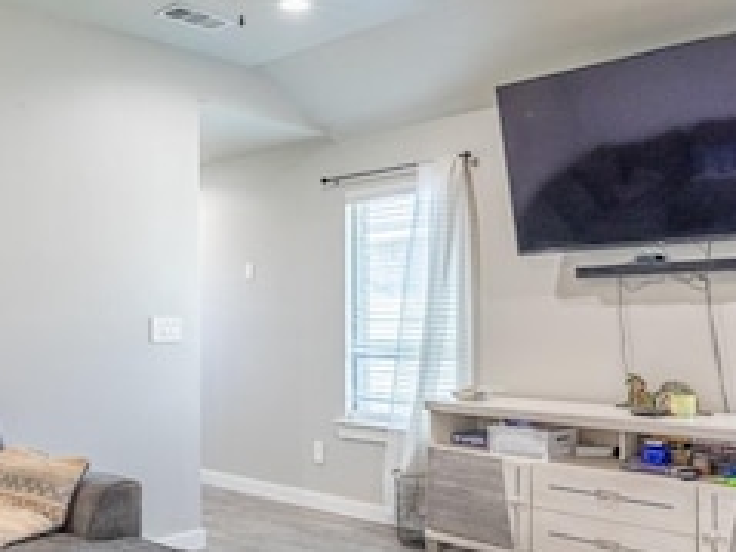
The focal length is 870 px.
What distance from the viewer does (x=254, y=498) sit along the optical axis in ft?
19.0

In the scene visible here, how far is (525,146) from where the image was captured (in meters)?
4.26

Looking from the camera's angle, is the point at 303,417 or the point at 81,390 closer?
the point at 81,390

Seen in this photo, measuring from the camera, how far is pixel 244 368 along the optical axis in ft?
19.9

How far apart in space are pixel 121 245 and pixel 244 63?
51.2 inches

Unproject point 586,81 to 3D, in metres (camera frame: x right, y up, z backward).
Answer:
(0.97, 0.85, -3.96)

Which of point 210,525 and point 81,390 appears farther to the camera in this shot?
point 210,525

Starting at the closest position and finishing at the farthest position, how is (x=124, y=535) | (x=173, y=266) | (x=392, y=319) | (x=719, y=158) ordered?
(x=124, y=535), (x=719, y=158), (x=173, y=266), (x=392, y=319)

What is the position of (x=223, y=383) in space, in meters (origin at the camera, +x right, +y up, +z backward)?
(-1.06, -0.79, -6.21)

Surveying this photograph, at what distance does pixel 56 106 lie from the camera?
13.3 ft

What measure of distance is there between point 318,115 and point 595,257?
193 centimetres

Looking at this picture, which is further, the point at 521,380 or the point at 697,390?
the point at 521,380

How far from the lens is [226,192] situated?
6.26 metres

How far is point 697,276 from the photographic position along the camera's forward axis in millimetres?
3916

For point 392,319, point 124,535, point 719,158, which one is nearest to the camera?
point 124,535

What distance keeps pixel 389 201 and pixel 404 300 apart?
674 millimetres

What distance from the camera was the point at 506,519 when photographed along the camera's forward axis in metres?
4.03

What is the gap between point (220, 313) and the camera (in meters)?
6.29

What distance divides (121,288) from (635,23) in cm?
268

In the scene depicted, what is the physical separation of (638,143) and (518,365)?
1335mm

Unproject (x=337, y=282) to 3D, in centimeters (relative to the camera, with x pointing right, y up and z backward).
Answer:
(-20, -5, -549)

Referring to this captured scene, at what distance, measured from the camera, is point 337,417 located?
5.43m

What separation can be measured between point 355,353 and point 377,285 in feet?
1.48
